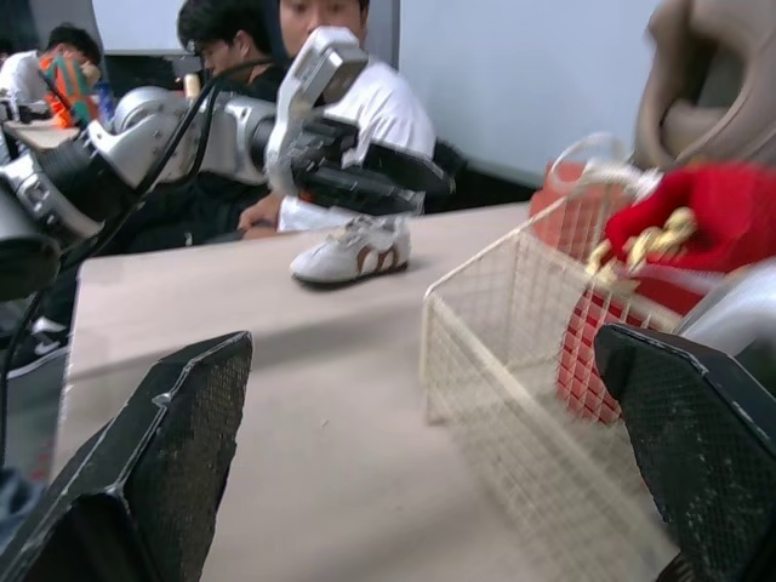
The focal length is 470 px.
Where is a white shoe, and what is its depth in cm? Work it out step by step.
Pixel: (372, 245)
Endpoints: (292, 263), (409, 236)
Apparent size = √((409 − 292)² + (263 − 236)²) = 120 px
Physical size ≈ 14.6 cm
Depth = focal length × physical size ÷ apparent size = 470 × 14.6 ÷ 120 = 57.2 cm
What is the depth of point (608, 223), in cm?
24.9
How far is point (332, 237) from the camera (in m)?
0.577
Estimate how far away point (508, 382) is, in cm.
25.2
